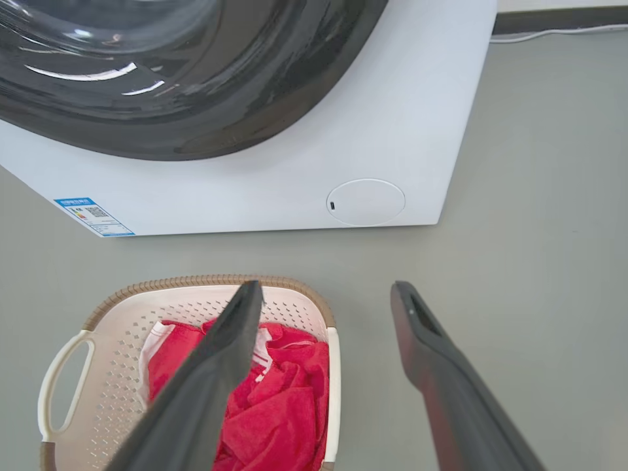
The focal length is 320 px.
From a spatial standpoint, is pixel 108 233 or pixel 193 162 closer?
pixel 193 162

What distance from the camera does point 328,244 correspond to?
0.519 m

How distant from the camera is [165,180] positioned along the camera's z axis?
442 millimetres

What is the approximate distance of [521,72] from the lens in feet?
2.211

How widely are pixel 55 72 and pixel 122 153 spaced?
0.088 meters

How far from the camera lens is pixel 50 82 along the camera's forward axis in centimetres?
30.2

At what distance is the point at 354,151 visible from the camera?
376 millimetres

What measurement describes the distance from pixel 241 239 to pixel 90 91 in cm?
30.0

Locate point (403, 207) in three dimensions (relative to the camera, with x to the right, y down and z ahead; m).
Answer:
(0.127, -0.040, 0.458)

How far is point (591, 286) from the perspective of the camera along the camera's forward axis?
0.403 m

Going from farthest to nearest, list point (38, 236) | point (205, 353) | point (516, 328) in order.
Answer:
point (38, 236)
point (516, 328)
point (205, 353)

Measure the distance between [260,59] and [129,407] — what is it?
1.352ft

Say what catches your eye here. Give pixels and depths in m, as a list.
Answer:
- basket (119, 366): 0.384 m

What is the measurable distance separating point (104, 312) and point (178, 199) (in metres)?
0.185

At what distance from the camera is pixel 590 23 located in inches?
28.11

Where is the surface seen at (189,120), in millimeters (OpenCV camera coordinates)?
(-117, -108, 315)

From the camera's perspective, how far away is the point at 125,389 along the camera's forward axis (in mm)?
387

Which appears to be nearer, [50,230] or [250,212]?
[250,212]
